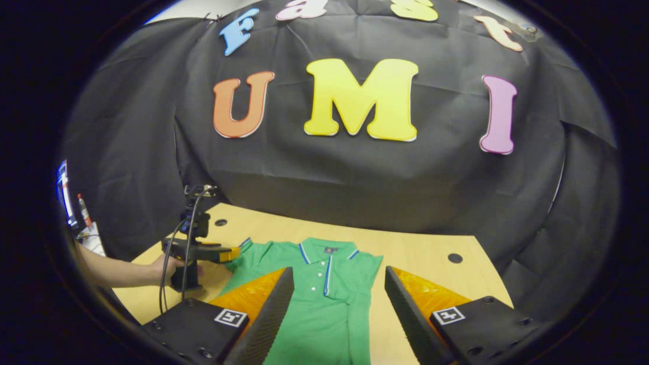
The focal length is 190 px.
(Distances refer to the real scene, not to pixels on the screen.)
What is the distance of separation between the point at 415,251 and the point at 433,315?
52.6cm

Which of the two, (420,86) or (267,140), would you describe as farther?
(267,140)

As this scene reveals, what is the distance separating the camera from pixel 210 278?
36.1 centimetres

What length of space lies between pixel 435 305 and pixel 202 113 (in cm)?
95.2

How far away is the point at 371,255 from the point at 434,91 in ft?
1.944

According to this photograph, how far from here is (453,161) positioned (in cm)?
47.7

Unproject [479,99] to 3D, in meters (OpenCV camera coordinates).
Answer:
(0.486, -0.310, 0.389)

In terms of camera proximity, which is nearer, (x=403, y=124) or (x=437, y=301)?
(x=437, y=301)

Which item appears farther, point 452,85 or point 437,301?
point 452,85

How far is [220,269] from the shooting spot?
0.400 m

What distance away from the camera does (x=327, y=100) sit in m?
0.542

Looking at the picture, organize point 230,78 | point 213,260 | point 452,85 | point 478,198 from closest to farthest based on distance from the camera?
1. point 213,260
2. point 452,85
3. point 478,198
4. point 230,78

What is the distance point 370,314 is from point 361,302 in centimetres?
4.0

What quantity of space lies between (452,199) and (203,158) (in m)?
0.991

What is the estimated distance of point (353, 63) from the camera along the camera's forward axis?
19.32 inches

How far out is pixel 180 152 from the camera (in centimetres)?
70.5

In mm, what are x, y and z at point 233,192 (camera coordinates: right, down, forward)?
(-381, 43, 729)

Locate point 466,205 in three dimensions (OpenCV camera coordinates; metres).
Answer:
(0.484, 0.084, 0.511)

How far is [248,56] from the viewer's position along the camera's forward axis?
556mm

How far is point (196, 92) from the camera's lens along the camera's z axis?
63.3cm

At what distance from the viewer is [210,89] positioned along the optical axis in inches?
24.60

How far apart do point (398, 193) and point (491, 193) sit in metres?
0.359

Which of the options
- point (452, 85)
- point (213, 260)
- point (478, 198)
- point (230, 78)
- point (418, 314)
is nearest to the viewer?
point (418, 314)
